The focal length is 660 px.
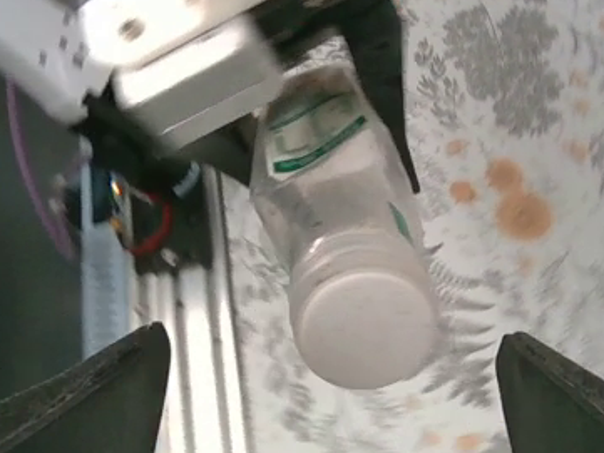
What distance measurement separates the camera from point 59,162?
661mm

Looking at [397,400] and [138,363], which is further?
[397,400]

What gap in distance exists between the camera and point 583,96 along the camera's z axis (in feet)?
1.917

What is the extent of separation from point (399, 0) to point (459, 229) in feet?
0.844

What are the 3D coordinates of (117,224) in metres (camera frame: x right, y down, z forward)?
(-0.167, -0.001, 0.610)

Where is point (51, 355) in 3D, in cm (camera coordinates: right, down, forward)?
(-21.7, 11.2, 57.6)

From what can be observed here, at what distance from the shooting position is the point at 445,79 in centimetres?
61.8

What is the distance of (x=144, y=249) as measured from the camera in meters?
0.585

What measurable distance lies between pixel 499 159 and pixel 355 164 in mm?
378

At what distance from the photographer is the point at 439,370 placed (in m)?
0.509

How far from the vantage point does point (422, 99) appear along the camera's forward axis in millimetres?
613

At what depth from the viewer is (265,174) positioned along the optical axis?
0.830 ft

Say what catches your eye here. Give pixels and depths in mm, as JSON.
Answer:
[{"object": "white-labelled bottle", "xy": [323, 179], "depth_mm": 227}]

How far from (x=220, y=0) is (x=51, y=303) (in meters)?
0.487

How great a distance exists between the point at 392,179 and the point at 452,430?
0.314m

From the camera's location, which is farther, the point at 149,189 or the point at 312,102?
the point at 149,189

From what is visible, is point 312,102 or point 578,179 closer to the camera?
point 312,102

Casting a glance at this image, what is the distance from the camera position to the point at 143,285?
1.929 ft
